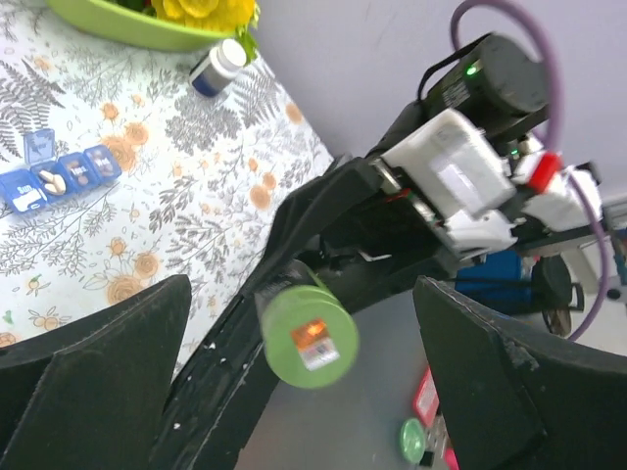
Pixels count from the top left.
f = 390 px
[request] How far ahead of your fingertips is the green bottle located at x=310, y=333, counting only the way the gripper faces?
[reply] About 0.9 centimetres along the axis.
